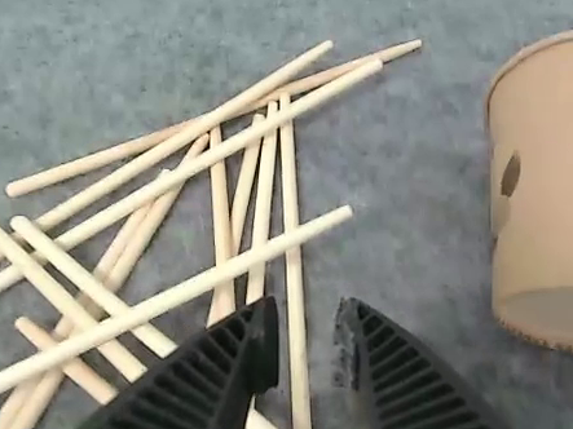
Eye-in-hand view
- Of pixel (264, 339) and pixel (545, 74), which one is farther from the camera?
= pixel (545, 74)
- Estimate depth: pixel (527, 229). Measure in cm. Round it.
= 16
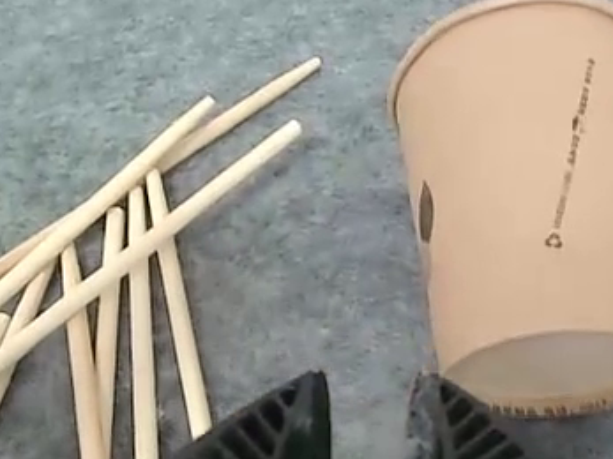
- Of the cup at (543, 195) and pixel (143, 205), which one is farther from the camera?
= pixel (143, 205)
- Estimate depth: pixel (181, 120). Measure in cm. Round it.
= 28
